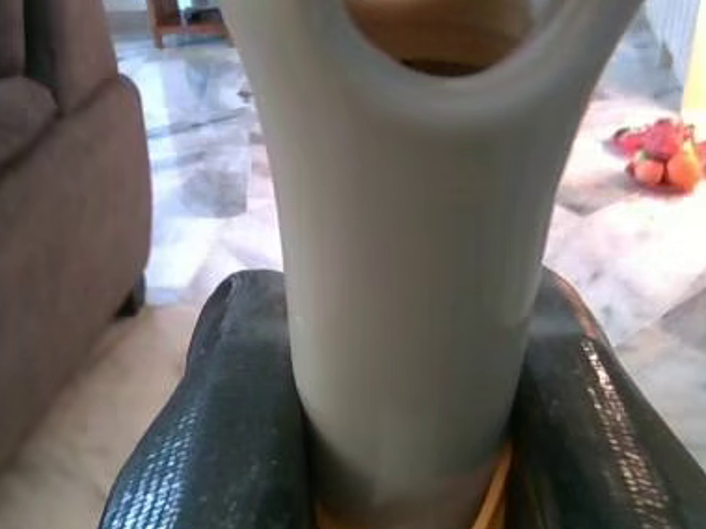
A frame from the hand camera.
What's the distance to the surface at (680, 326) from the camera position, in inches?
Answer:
roughly 51.2 in
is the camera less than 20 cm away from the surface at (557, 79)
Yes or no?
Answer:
yes
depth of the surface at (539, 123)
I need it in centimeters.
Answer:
roughly 8.0 cm
